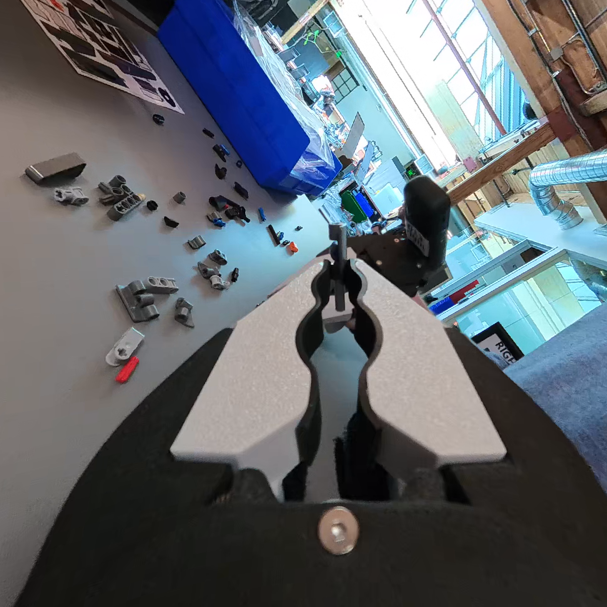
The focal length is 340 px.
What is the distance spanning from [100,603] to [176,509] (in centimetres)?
1.4

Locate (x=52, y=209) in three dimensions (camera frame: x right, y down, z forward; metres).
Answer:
(-0.135, -0.053, 0.202)

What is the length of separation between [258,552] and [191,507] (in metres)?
0.016

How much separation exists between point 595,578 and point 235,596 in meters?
0.050

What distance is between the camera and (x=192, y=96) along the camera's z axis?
49.4 cm

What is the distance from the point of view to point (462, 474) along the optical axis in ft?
0.189

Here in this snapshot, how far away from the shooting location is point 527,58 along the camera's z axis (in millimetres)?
3175

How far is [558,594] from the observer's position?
4.0 cm

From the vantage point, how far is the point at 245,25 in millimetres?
505

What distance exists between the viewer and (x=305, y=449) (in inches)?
2.94

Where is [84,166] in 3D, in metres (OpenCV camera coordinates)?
(-0.132, -0.085, 0.224)

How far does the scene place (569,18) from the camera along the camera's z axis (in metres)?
2.960

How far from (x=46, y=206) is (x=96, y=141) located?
96 mm

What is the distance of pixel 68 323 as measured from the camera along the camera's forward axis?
17.3cm

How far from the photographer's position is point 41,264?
180 millimetres

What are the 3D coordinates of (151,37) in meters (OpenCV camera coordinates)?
(-0.207, -0.379, 0.499)
